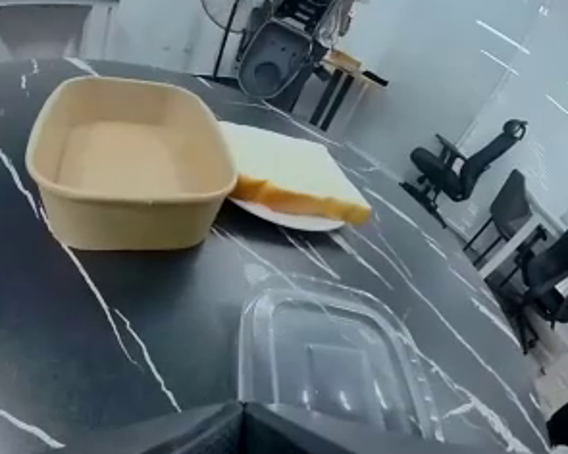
measured depth of pixel [424, 143] = 104.6 inches
lens-to-tan tub at [124, 160] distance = 7.9 inches
viewer distance to pixel [314, 358] = 5.9 inches
